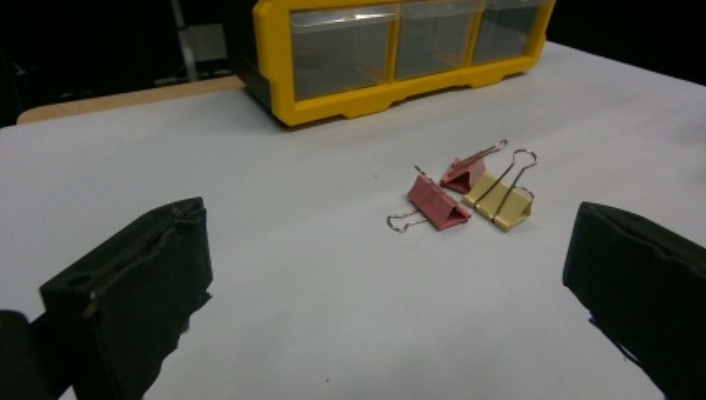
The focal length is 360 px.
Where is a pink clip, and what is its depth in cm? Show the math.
Position in the image: (437, 204)
Opposite edges: (413, 186), (457, 224)
Apparent size = sqrt((457 - 413)**2 + (224 - 186)**2) = 58 px
Physical size ~ 4.3 cm
Depth = focal length * physical size / apparent size = 360 * 4.3 / 58 = 26.7 cm
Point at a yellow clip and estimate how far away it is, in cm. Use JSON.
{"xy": [498, 202], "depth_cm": 26.2}
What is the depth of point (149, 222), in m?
0.07
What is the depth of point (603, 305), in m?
0.08
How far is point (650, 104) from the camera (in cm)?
45.4
